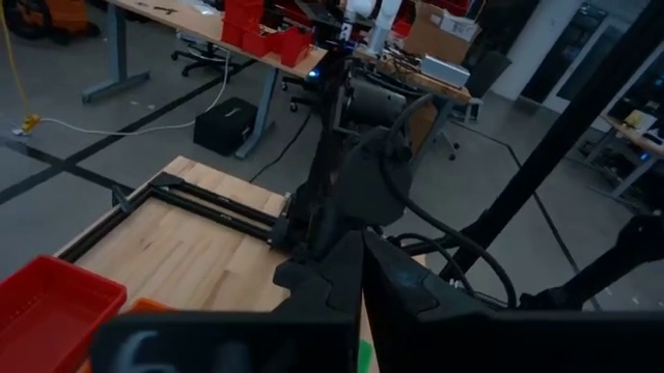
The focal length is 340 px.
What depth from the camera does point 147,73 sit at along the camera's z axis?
10.067ft

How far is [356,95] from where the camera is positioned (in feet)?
1.113

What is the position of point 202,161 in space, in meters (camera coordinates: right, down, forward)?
(-0.935, -0.204, 2.389)

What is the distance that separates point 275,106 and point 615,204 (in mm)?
4698

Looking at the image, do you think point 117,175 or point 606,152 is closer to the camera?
point 117,175

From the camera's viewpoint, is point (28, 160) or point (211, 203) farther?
point (28, 160)

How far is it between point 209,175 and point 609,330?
0.970 metres

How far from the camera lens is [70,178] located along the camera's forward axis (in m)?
1.878

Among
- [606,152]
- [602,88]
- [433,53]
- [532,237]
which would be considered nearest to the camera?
[602,88]

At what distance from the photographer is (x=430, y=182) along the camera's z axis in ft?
10.581

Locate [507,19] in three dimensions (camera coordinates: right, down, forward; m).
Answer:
(2.657, -2.610, 5.086)

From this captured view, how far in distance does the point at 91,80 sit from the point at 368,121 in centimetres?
325.2

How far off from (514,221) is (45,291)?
3.530m

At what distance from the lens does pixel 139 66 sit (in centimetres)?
318.1

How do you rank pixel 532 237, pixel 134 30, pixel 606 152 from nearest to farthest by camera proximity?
pixel 532 237 → pixel 134 30 → pixel 606 152

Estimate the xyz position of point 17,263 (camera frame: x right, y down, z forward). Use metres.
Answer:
(-1.345, 0.315, 1.412)

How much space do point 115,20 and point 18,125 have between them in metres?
1.026

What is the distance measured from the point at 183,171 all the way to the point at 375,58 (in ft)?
5.199

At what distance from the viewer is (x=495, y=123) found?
17.672 feet

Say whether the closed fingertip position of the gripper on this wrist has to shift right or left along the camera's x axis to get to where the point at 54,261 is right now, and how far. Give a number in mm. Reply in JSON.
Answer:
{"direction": "left", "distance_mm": 339}

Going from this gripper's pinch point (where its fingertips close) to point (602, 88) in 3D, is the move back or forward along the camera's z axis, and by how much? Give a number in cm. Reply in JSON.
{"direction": "forward", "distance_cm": 40.0}

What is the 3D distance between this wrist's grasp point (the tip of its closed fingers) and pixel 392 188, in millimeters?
175

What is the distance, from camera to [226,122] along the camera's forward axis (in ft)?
8.188

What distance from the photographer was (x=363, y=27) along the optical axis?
222.9cm

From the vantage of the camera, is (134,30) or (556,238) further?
(134,30)

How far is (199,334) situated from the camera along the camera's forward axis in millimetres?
34

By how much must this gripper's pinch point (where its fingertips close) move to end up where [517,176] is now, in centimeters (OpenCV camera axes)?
(33.6, -4.4, 52.1)
